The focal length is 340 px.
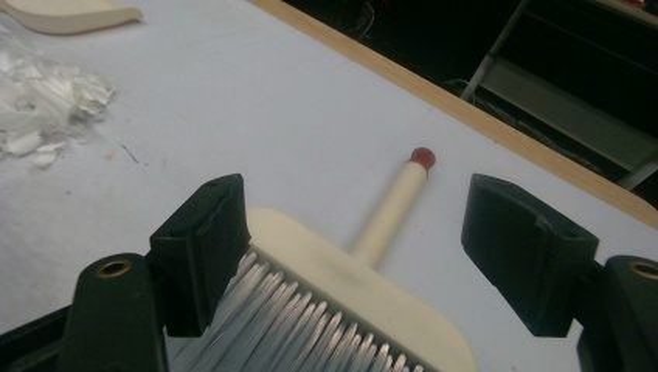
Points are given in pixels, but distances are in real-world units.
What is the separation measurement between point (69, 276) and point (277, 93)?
23.0 centimetres

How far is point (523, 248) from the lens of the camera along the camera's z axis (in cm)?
7.6

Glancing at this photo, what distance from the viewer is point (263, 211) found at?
214mm

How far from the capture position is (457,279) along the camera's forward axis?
0.238 meters

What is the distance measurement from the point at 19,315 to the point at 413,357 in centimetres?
19.4

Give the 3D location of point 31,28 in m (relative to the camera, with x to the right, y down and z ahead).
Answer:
(-0.274, -0.145, 0.310)

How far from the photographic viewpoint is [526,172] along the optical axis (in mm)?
352

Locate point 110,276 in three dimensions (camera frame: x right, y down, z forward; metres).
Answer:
(-0.041, 0.017, 0.063)

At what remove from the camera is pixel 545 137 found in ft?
4.826

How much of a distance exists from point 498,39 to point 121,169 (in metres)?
1.551

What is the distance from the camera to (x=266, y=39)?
1.355 ft

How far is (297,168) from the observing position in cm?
27.4

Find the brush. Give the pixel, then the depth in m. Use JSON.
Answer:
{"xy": [365, 298], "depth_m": 0.188}

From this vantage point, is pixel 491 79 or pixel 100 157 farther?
pixel 491 79

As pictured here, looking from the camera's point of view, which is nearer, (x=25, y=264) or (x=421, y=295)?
(x=25, y=264)

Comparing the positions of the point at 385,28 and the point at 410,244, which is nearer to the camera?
the point at 410,244

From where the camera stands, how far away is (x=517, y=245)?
7.8 centimetres
